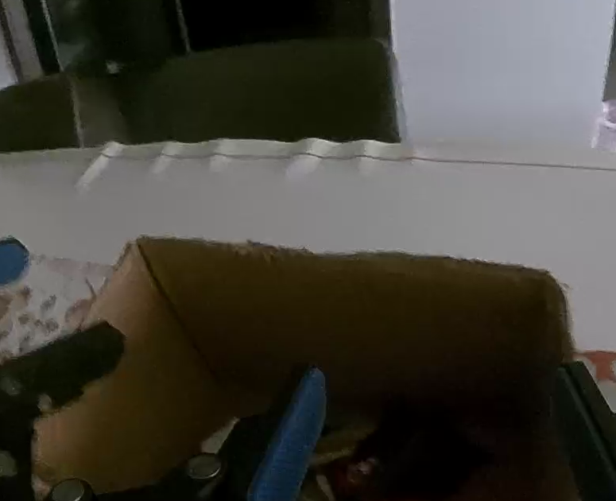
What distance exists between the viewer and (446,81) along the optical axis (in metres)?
1.27

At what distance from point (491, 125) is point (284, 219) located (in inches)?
40.61

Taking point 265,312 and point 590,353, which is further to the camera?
point 590,353

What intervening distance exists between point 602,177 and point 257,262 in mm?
418

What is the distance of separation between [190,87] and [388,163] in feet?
1.06

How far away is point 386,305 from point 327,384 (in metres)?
0.10

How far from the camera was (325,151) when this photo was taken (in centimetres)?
59.5

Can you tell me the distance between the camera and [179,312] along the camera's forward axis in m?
0.31

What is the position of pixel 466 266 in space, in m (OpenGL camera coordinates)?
(0.073, -0.008, -0.218)

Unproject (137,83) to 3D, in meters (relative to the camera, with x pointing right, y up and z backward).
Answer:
(-0.681, 0.609, -1.721)

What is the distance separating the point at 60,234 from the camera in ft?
1.92

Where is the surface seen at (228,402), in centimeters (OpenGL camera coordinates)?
(-6.3, -11.2, -35.4)

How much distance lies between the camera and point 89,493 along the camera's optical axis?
0.08m

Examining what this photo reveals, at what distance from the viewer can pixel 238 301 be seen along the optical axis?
0.28 m

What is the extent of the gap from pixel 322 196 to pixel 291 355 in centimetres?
26.1

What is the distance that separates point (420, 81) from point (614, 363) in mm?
1134

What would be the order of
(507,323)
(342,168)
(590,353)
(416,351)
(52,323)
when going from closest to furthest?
1. (507,323)
2. (416,351)
3. (590,353)
4. (52,323)
5. (342,168)

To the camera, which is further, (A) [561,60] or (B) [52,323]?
(A) [561,60]

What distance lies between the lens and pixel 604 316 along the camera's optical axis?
0.34m

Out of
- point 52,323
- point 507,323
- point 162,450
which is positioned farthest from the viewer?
point 52,323

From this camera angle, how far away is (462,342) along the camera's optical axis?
248mm

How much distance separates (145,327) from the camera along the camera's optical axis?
28.5 cm

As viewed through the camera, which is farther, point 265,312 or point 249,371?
point 249,371
